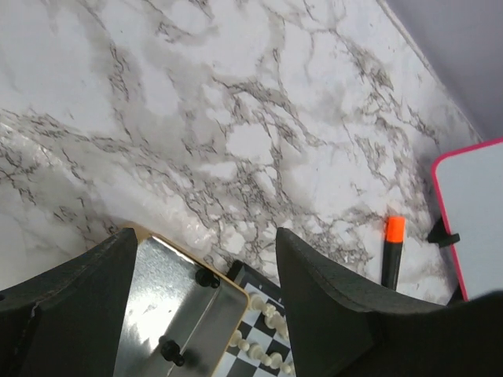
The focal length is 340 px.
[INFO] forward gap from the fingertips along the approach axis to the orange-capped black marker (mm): 168
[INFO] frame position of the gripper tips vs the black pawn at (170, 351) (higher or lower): higher
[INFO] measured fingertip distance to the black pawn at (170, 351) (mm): 193
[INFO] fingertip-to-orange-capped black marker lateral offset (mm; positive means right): 240
